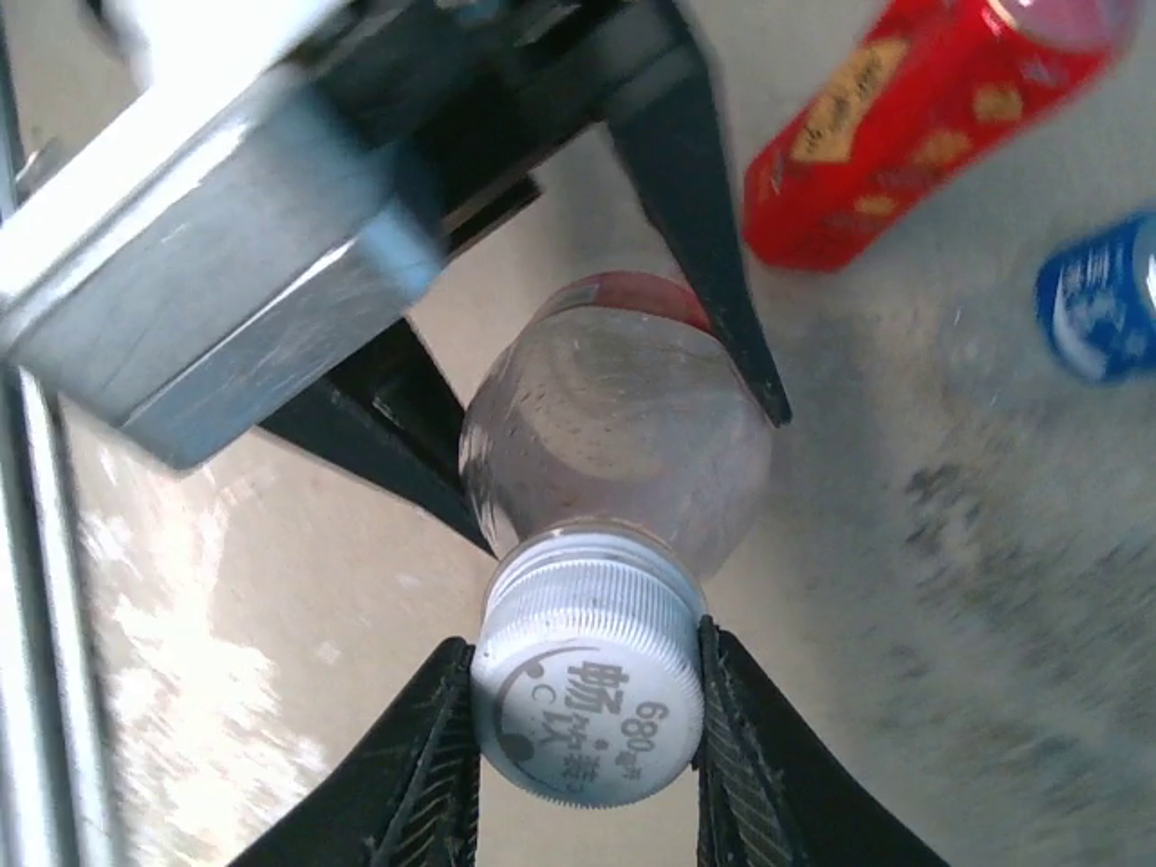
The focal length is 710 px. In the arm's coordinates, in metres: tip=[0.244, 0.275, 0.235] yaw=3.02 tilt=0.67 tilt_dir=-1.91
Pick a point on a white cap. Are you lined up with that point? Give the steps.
White cap: pixel (587, 681)
Where the gripper would land, going straight down: (589, 670)
Offset right in the image ≈ -0.002 m
Offset up in the image ≈ 0.001 m
Image right, in the arm's axes = (cos(yaw), sin(yaw)) = (cos(3.02), sin(3.02)) = (-0.993, 0.121)
Image up, in the arm's axes = (-sin(yaw), cos(yaw)) = (-0.121, -0.993)
Move = offset right * image right + offset up * image up = -0.002 * (-0.993, 0.121) + 0.001 * (-0.121, -0.993) = (0.002, -0.001) m
Goal = tip + move = (0.244, 0.275) + (0.002, -0.001) = (0.246, 0.274) m
Length of the move = sqrt(0.002^2 + (-0.001)^2) = 0.002 m
Lined up (within 0.02 m)? 0.002 < 0.02, so yes
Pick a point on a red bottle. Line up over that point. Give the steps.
Red bottle: pixel (945, 80)
Where the gripper would land, going straight down: (589, 670)
Offset right in the image ≈ 0.125 m
Offset up in the image ≈ 0.158 m
Image right, in the arm's axes = (cos(yaw), sin(yaw)) = (cos(3.02), sin(3.02)) = (-0.993, 0.121)
Image up, in the arm's axes = (-sin(yaw), cos(yaw)) = (-0.121, -0.993)
Move = offset right * image right + offset up * image up = 0.125 * (-0.993, 0.121) + 0.158 * (-0.121, -0.993) = (-0.143, -0.142) m
Goal = tip + move = (0.244, 0.275) + (-0.143, -0.142) = (0.101, 0.133) m
Length of the move = sqrt((-0.143)^2 + (-0.142)^2) = 0.202 m
Lined up already (within 0.02 m)? 0.202 >= 0.02, so no
